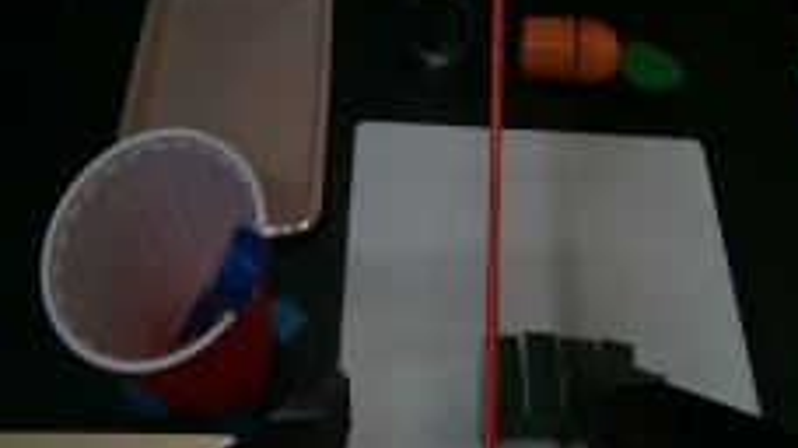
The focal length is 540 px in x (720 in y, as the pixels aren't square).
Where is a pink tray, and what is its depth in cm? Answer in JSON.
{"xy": [236, 47], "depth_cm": 48.7}
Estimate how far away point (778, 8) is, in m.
0.550
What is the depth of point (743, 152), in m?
0.479
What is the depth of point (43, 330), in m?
0.378
